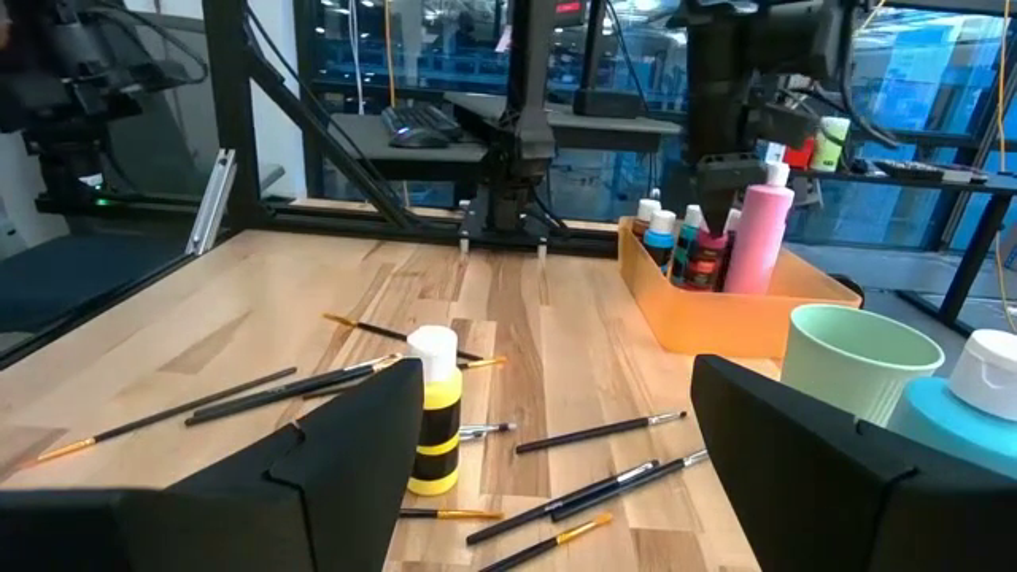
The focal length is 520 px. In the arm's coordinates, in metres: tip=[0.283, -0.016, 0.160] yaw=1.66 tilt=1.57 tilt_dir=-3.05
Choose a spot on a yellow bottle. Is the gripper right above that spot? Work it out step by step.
Yellow bottle: pixel (433, 342)
Spot straight below the gripper: below the picture
Gap right in the picture ≈ -0.052 m
Gap up in the picture ≈ 0.151 m
Picture right, in the arm's axes = (cos(yaw), sin(yaw)) = (cos(1.66), sin(1.66)) = (-0.089, 0.996)
Picture up, in the arm's axes = (-sin(yaw), cos(yaw)) = (-0.996, -0.089)
Move = gap right * picture right + gap up * picture up = -0.052 * (-0.089, 0.996) + 0.151 * (-0.996, -0.089) = (-0.146, -0.065) m
Target = tip + move = (0.283, -0.016) + (-0.146, -0.065) = (0.137, -0.081) m
Length of the move = sqrt((-0.146)^2 + (-0.065)^2) = 0.160 m
Lined up (within 0.02 m)? 0.160 >= 0.02, so no
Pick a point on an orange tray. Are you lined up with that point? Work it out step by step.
Orange tray: pixel (704, 323)
Spot straight below the gripper: below the picture
Gap right in the picture ≈ 0.170 m
Gap up in the picture ≈ 0.336 m
Picture right, in the arm's axes = (cos(yaw), sin(yaw)) = (cos(1.66), sin(1.66)) = (-0.089, 0.996)
Picture up, in the arm's axes = (-sin(yaw), cos(yaw)) = (-0.996, -0.089)
Move = gap right * picture right + gap up * picture up = 0.170 * (-0.089, 0.996) + 0.336 * (-0.996, -0.089) = (-0.350, 0.139) m
Target = tip + move = (0.283, -0.016) + (-0.350, 0.139) = (-0.067, 0.123) m
Length of the move = sqrt((-0.350)^2 + 0.139^2) = 0.377 m
Lined up (within 0.02 m)? 0.377 >= 0.02, so no
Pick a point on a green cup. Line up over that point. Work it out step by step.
Green cup: pixel (863, 363)
Spot straight below the gripper: below the picture
Gap right in the picture ≈ 0.184 m
Gap up in the picture ≈ 0.154 m
Picture right, in the arm's axes = (cos(yaw), sin(yaw)) = (cos(1.66), sin(1.66)) = (-0.089, 0.996)
Picture up, in the arm's axes = (-sin(yaw), cos(yaw)) = (-0.996, -0.089)
Move = gap right * picture right + gap up * picture up = 0.184 * (-0.089, 0.996) + 0.154 * (-0.996, -0.089) = (-0.170, 0.170) m
Target = tip + move = (0.283, -0.016) + (-0.170, 0.170) = (0.113, 0.154) m
Length of the move = sqrt((-0.170)^2 + 0.170^2) = 0.240 m
Lined up before moving (within 0.02 m)? 0.240 >= 0.02, so no
